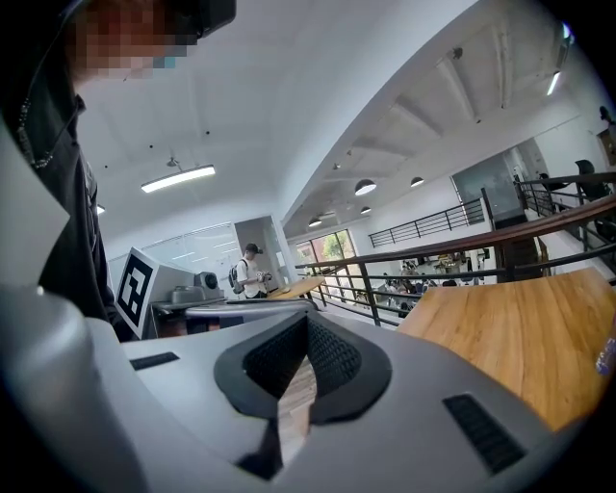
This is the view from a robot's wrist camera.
**Report the depth value at the point at [419, 146]. Tell me briefly.**
Looks like 3.24m.

**Along the camera's depth axis, how much farther is the point at [385, 190] than the point at [375, 145]? Tell me briefly.**
2.07m, approximately.

**What distance separates the point at [399, 224] from the point at [283, 198]? Answer in a sentence.**
That's roughly 4.80m.

**Give me the direct distance from the point at [419, 146] to the point at [385, 190]. Tell me briefly.**
Around 2.07m, point to point.

**Let me know the depth of the point at [399, 155]. Tell me briefly.**
Maybe 3.56m.

**Estimate depth: the point at [399, 224]. Tell me briefly.**
About 5.15m.

**What is the distance between the camera and the point at [388, 222]? Tell me briefly.**
Maybe 5.59m.

**how far away is the point at [283, 198] from the camera in this shot
Tell me briefly.**
Depth: 2.54m.

